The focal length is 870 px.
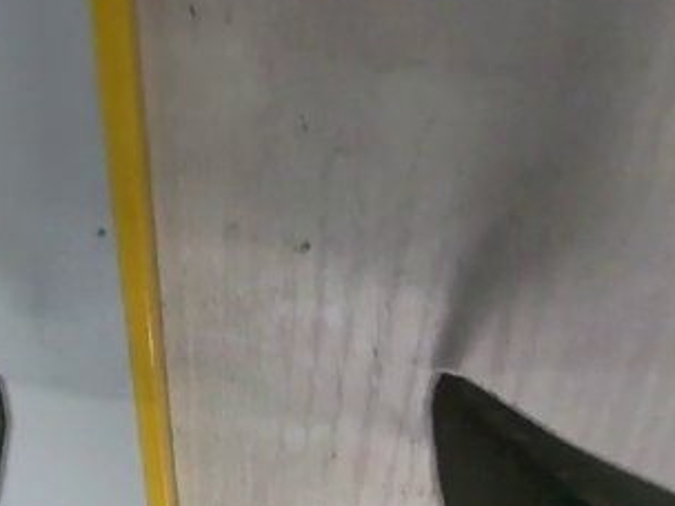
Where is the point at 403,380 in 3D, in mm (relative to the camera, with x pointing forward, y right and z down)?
(161, 12, 24)

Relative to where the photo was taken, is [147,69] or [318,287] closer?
[147,69]

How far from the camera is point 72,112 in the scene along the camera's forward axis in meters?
0.136

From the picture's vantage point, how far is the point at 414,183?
0.138 m

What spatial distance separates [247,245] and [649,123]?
0.210 ft

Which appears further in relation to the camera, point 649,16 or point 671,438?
point 671,438

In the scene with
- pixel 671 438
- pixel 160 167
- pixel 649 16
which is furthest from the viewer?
pixel 671 438

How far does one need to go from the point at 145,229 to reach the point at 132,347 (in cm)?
2.8

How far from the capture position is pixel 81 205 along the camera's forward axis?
146 millimetres

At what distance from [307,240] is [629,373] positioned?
60 millimetres

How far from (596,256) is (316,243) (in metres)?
0.044

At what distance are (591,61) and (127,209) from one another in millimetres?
75

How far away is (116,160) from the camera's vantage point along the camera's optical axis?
0.460 feet

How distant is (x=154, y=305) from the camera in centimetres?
15.7

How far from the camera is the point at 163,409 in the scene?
0.173 metres

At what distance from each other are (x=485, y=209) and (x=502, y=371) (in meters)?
0.034

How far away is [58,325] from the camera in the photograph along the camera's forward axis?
0.163 meters

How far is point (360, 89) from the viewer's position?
0.425 feet

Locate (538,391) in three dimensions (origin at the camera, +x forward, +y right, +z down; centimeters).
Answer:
(15.9, 3.5, 2.5)

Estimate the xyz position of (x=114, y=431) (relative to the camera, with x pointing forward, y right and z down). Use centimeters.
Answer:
(17.8, -4.7, 3.8)

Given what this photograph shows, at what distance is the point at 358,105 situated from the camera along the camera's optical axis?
13.1 cm

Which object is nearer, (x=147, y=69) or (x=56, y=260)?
(x=147, y=69)

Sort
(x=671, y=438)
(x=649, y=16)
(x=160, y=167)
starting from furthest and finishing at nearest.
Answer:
(x=671, y=438), (x=160, y=167), (x=649, y=16)
